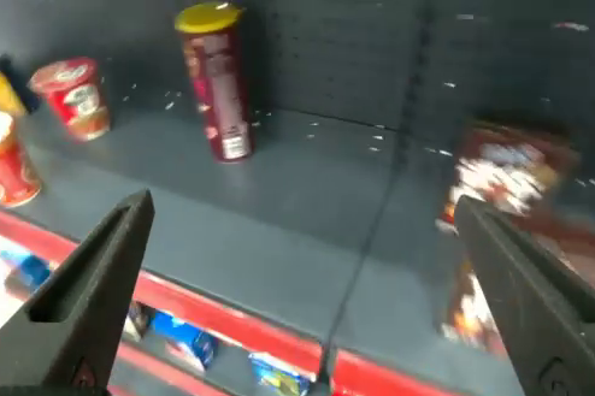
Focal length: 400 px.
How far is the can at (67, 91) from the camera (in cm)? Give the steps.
Physical span ≈ 12.2 cm
Opposite edges: (60, 62), (79, 139)
Span in pixels = √((79 - 60)² + (139 - 62)²) = 79 px
Depth = focal length × physical span / span in pixels = 400 × 12.2 / 79 = 61.8 cm
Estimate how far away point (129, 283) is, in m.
0.105
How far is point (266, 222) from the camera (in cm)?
52.5
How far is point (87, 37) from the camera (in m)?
0.693
